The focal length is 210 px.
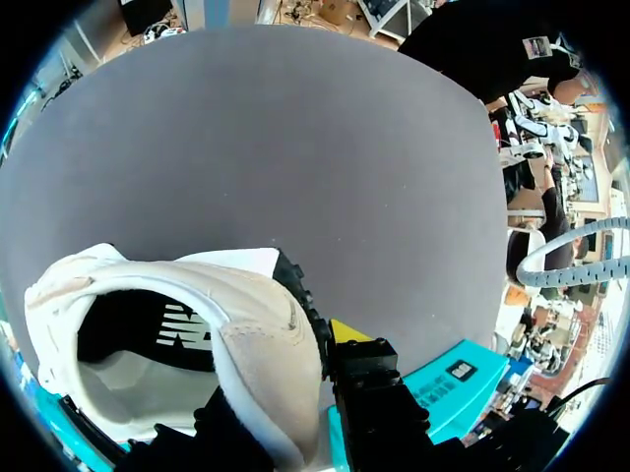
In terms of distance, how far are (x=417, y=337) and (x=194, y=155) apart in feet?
1.404

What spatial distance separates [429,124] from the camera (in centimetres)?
28.8

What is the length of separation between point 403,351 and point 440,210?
0.810 feet

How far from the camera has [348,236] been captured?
0.251 meters

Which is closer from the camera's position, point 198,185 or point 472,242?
point 198,185

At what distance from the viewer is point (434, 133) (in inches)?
11.50

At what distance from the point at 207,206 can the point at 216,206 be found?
0.034ft

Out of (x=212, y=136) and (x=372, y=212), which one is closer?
(x=212, y=136)

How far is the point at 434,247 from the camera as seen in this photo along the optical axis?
299 mm

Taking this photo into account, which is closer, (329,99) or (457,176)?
(329,99)

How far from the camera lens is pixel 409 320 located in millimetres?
293

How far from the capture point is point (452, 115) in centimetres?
31.2

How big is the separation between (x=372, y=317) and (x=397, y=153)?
23.7 centimetres

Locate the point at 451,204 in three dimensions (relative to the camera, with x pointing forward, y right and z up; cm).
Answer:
(30.9, 24.7, 6.6)

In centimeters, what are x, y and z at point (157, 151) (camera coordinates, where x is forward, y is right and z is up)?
(17.6, -18.0, 10.4)

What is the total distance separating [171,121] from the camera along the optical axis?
176 millimetres

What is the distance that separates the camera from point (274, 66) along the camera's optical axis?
206mm

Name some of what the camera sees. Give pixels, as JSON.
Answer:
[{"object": "dark insole", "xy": [147, 329]}]
